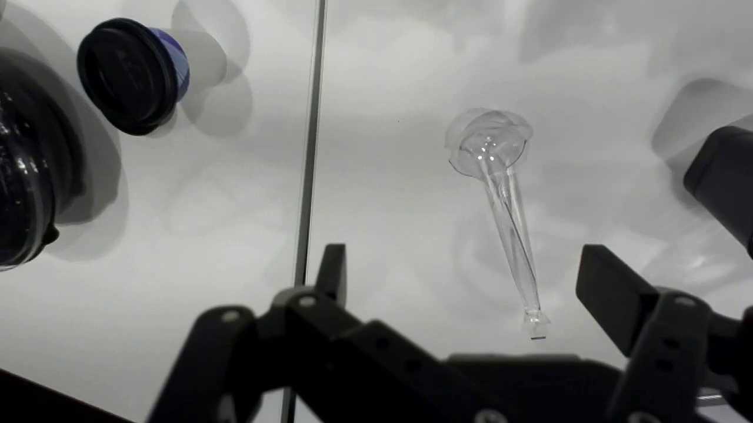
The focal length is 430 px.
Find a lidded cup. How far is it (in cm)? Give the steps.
Pixel: (127, 76)
Opposite edges: (95, 104), (173, 38)
Apparent size = sqrt((173 - 95)**2 + (104 - 38)**2) = 102 px
Physical size ~ 7.9 cm
Depth = focal length * physical size / apparent size = 430 * 7.9 / 102 = 33.3 cm
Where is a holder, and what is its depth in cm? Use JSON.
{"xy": [726, 183], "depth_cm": 29.2}
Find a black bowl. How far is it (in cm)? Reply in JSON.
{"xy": [23, 188], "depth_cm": 40.9}
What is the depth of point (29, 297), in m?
0.643
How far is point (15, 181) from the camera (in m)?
0.406
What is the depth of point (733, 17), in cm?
29.8
